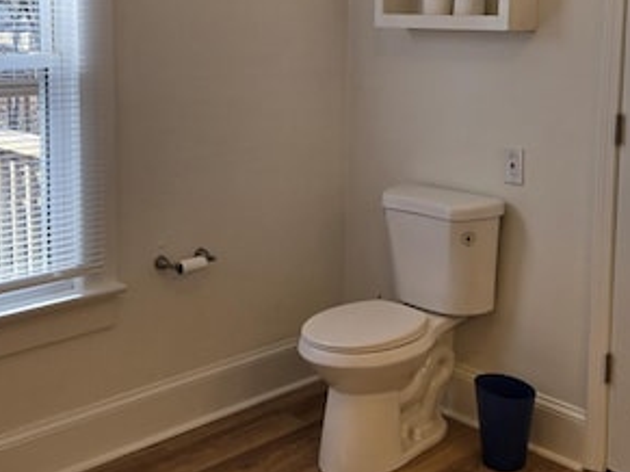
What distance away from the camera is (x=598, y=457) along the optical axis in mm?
2840

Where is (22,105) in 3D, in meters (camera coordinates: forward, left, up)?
(2.61, 0.84, 0.38)

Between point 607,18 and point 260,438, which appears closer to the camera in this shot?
point 607,18

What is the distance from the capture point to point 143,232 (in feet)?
9.70

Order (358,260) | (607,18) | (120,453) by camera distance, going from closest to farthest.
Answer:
1. (607,18)
2. (120,453)
3. (358,260)

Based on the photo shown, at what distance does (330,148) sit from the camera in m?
3.45

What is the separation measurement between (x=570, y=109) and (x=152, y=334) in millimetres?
1539

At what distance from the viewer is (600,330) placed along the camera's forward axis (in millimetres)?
2757

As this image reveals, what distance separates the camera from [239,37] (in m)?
3.06

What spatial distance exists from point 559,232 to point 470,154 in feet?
1.39

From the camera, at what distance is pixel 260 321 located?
3364mm

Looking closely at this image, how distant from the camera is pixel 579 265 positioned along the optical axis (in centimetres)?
279

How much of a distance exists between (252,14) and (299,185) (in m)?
0.68

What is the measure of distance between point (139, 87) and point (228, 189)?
51cm

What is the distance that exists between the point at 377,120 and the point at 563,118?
823 mm

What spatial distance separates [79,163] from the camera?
9.02 ft

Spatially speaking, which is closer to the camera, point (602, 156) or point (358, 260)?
point (602, 156)

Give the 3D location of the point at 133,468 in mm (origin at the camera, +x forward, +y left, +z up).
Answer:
(2939, 561, -715)

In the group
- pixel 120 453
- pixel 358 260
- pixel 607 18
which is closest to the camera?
pixel 607 18

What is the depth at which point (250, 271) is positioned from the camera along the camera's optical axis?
3297 mm

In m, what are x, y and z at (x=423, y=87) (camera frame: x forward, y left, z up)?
(3.16, -0.39, 0.53)

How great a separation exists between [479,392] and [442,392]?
32 cm
